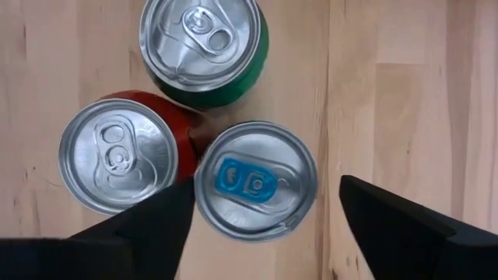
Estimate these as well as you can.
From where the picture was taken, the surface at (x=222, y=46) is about 11 cm away.
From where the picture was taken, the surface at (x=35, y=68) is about 23 cm away.
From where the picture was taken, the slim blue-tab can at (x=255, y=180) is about 10 cm away.
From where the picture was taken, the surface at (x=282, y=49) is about 23 cm away.
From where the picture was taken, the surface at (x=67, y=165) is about 11 cm away.
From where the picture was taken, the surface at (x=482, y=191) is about 25 cm away.
